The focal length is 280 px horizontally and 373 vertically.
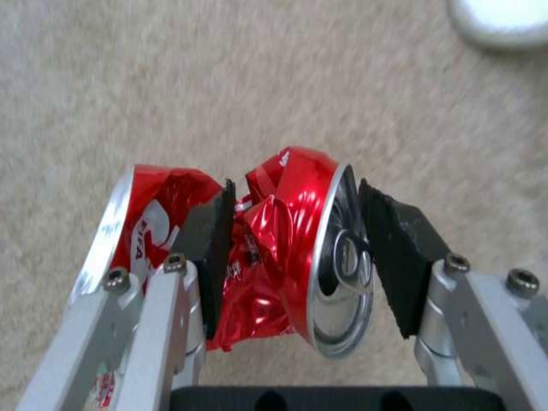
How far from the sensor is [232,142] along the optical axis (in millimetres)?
206

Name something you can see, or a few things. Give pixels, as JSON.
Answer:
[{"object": "can", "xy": [285, 228]}]

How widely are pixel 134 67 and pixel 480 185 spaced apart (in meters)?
0.27

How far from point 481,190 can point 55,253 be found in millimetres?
290

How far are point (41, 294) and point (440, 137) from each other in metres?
0.28

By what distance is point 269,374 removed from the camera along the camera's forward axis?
0.16 metres

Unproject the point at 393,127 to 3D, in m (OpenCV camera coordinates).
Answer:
(0.087, -0.043, 0.204)

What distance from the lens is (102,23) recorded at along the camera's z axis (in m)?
0.25

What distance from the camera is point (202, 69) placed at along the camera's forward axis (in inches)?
8.98

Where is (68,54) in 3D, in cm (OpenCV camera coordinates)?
(-18.1, -9.9, 24.1)

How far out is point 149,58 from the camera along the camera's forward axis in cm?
23.5

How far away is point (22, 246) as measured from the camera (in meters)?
0.19

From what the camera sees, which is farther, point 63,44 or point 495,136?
point 63,44

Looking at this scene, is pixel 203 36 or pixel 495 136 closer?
pixel 495 136

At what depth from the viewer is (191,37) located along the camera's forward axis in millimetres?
240

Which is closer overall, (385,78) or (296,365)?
(296,365)

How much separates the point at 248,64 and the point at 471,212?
182 millimetres

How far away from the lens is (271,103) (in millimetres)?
215
